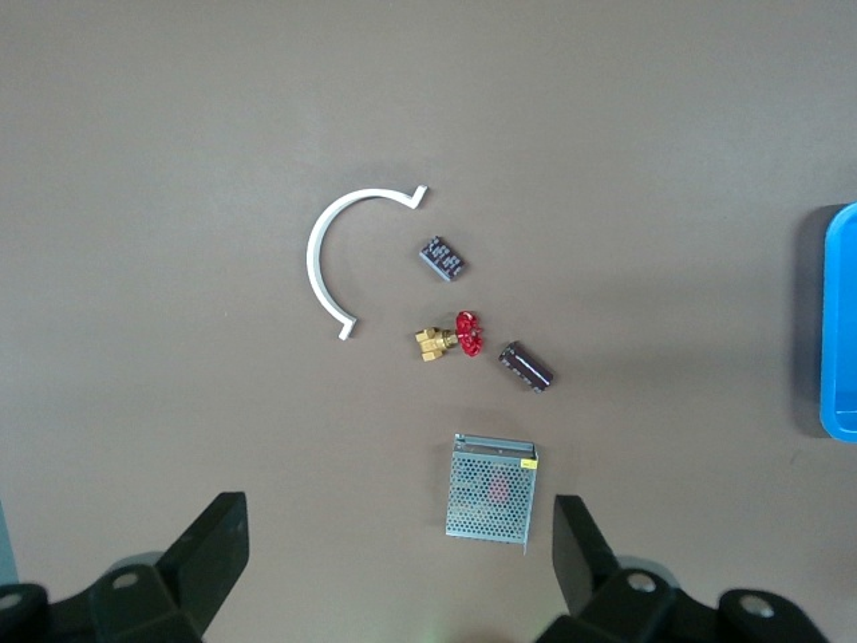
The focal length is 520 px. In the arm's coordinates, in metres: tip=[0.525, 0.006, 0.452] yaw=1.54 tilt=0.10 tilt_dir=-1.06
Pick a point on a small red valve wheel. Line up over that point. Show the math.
Small red valve wheel: at (469, 331)
Spot straight below the gripper: (457, 330)
Error right in the picture ~ 0.013 m
Error up in the picture ~ -0.002 m
Picture right, in the arm's axes = (cos(yaw), sin(yaw)) = (cos(1.54), sin(1.54)) = (0.031, 1.000)
Picture up, in the arm's axes = (-sin(yaw), cos(yaw)) = (-1.000, 0.031)
Move = error right * picture right + error up * picture up = 0.013 * (0.031, 1.000) + (-0.002) * (-1.000, 0.031) = (0.002, 0.013) m
Goal = tip + move = (0.525, 0.006) + (0.002, 0.013) = (0.527, 0.019) m
Distance to move = sqrt(0.002**2 + 0.013**2) = 0.013 m
Lined up before moving (within 0.02 m)? 0.013 < 0.02, so yes
